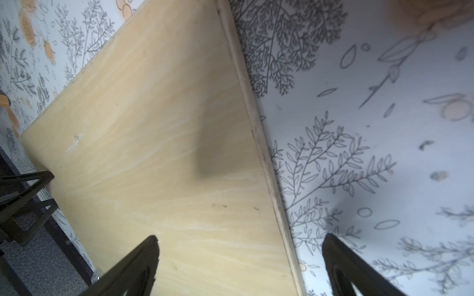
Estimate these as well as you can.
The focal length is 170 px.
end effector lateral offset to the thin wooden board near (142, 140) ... left 8.8 centimeters
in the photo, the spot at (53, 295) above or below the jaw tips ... below
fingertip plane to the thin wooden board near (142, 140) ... 7.3 centimeters
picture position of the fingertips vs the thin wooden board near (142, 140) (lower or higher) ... lower
